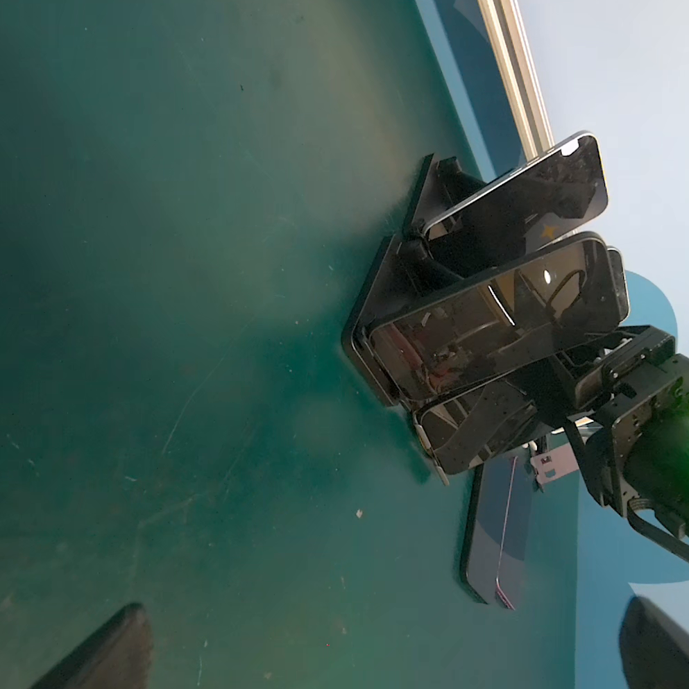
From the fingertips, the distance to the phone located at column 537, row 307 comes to 0.21 m.
